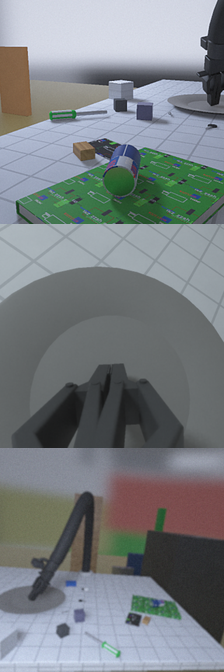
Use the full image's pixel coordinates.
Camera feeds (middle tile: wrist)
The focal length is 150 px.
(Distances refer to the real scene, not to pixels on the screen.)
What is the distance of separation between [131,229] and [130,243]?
2.7cm

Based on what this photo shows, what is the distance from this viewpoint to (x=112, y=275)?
172 mm

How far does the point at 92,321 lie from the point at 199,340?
0.393 ft

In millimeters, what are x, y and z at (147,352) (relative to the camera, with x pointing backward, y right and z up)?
(-160, 38, -18)

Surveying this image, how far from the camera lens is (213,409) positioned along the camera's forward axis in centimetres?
14.5

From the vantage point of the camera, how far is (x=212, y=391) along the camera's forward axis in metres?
0.151

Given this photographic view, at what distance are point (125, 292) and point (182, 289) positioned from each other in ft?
0.284

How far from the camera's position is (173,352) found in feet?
0.540

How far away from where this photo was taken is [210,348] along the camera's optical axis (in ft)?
0.539

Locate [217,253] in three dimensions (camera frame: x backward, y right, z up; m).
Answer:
(-0.238, 0.170, 0.133)

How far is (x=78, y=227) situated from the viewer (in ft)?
0.669

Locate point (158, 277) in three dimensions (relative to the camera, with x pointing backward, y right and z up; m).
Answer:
(-0.201, 0.062, 0.077)

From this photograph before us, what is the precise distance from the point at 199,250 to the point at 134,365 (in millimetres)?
215

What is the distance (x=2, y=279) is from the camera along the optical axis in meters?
0.164

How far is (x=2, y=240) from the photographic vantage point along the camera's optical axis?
178 millimetres

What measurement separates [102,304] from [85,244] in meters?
0.091

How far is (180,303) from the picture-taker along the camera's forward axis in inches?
6.92
